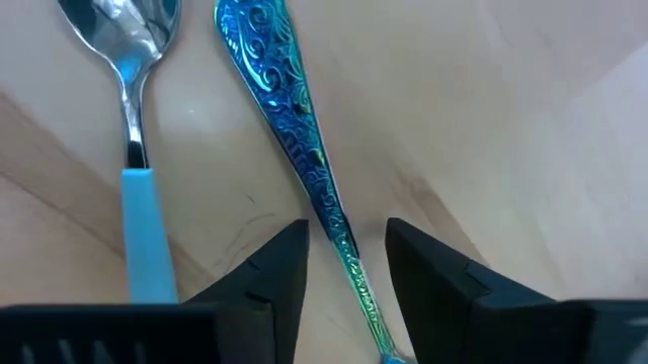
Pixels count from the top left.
Figure out whether the pale teal handle at x=149, y=238 lies left or right of the hand.
=> Left
What tool-frame translation puts the tip on the iridescent blue-purple embossed spoon at x=295, y=143? Roughly is fine.
=> Left 19 mm / up 34 mm / back 7 mm
For the gripper to line up with the pale teal handle at x=149, y=238, what vertical move in the end effector's frame is needed? Roughly is fine.
=> Up 9 mm
